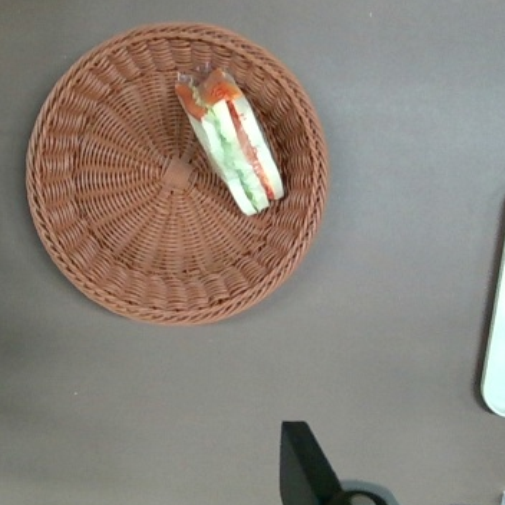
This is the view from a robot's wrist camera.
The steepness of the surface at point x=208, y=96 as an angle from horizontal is 68 deg.
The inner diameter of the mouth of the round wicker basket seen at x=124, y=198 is 27.5 cm.
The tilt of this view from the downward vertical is 11 deg.
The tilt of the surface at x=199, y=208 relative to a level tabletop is 4 deg.
